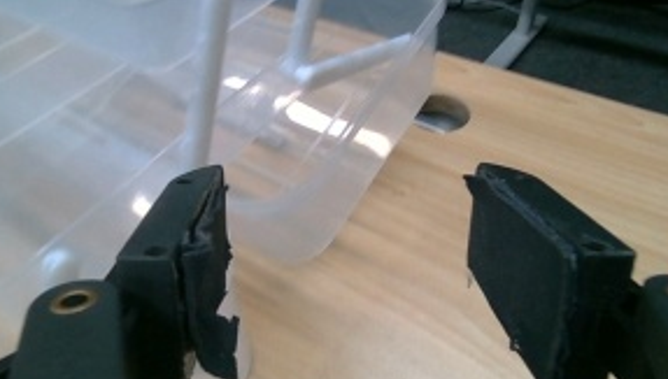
* **point column 543, row 166 z-depth:** 15 in
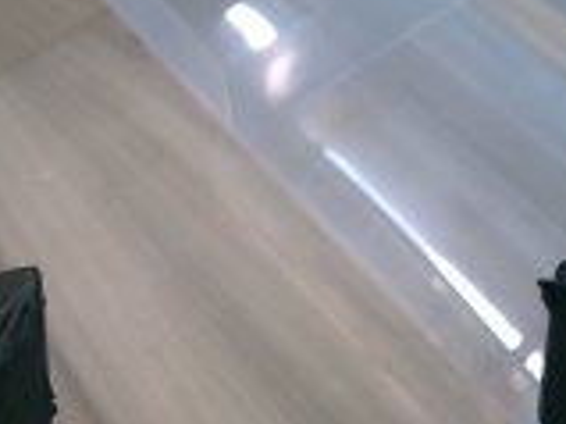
* **point column 275, row 204 z-depth:** 13 in
